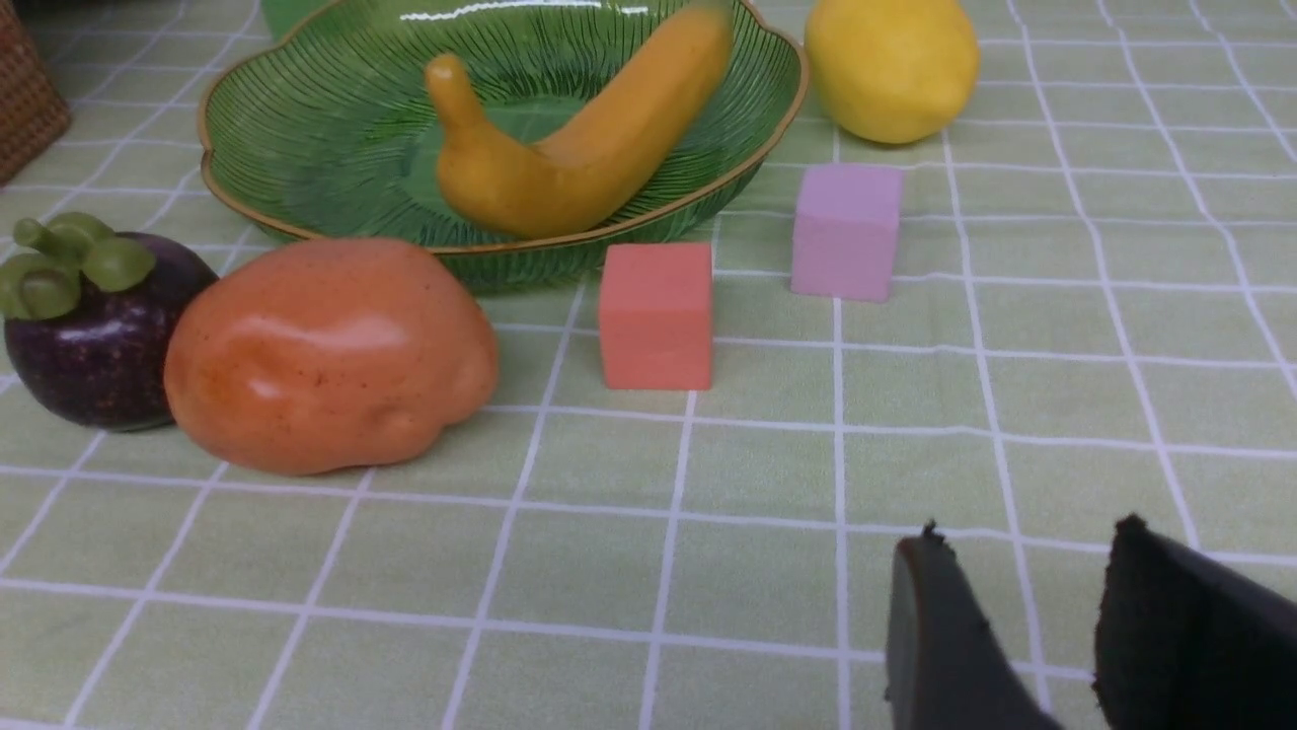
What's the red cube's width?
Looks like 3.5 centimeters.
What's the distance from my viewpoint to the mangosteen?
About 27.8 centimeters.
